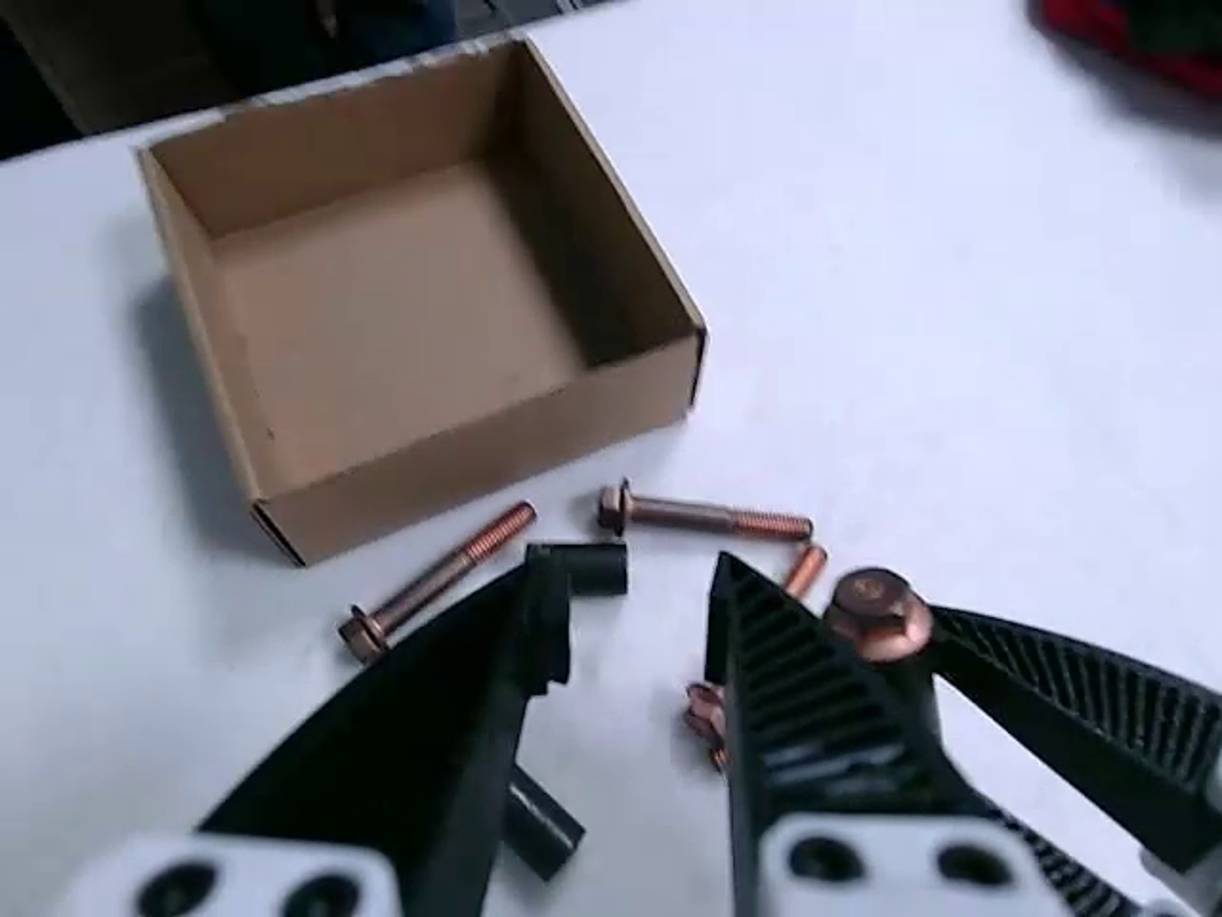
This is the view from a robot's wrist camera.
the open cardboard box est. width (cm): 16.4
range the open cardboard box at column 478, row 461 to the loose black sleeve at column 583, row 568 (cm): 5.4
